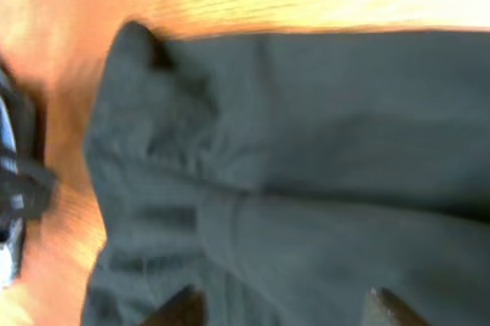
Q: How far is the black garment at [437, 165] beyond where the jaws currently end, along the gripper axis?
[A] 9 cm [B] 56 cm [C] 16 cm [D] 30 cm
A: A
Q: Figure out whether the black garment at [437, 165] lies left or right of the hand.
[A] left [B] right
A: B
